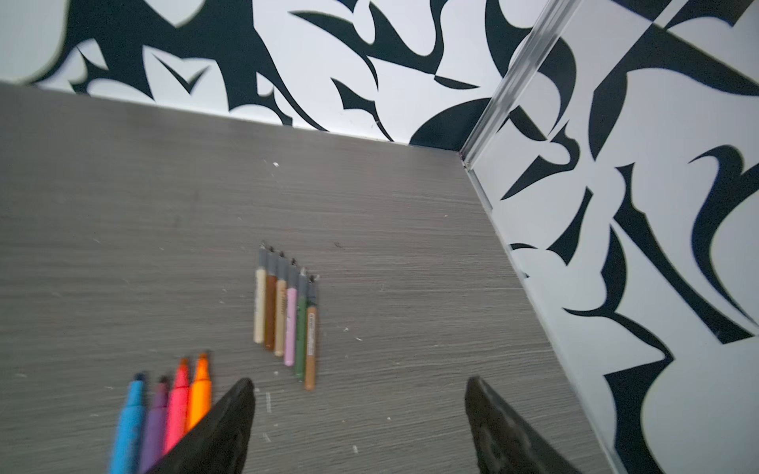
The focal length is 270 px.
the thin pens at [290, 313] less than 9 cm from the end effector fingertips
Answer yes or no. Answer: No
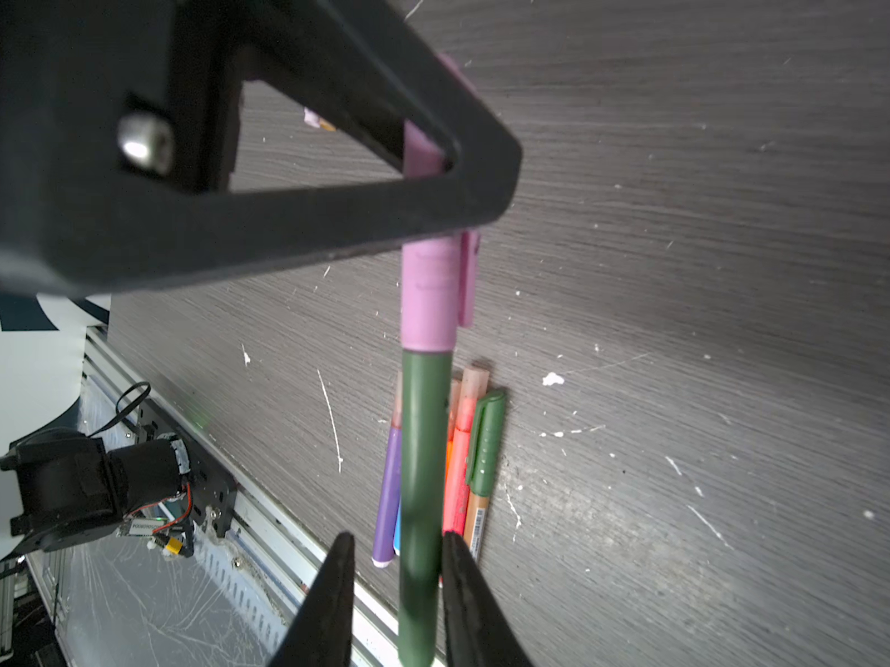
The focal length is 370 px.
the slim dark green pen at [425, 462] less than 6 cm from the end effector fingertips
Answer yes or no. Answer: Yes
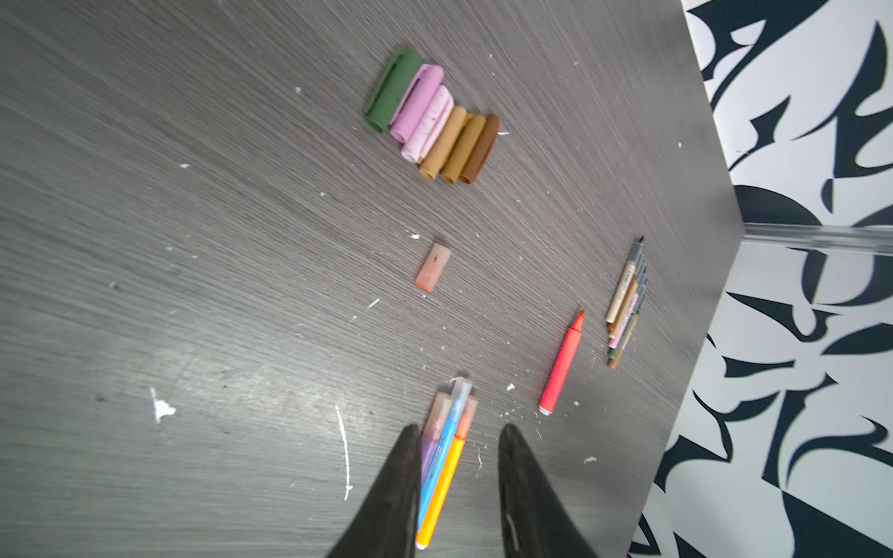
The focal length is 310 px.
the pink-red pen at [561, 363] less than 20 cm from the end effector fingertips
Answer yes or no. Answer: No
